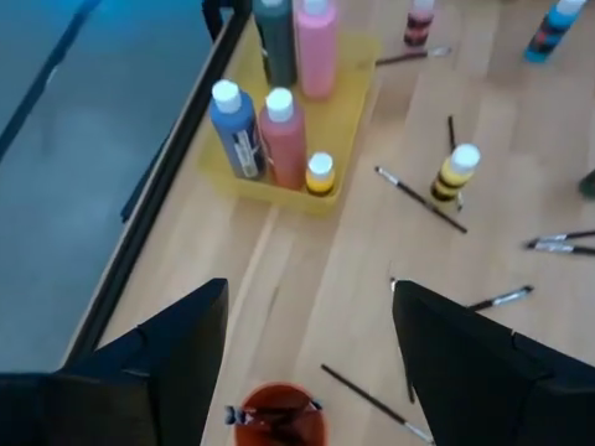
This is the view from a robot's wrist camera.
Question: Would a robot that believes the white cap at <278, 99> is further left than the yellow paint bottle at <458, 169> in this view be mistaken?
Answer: no

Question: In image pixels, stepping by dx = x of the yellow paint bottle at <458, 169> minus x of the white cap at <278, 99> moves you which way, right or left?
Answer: right

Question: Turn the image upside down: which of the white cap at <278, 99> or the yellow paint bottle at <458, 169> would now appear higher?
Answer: the yellow paint bottle

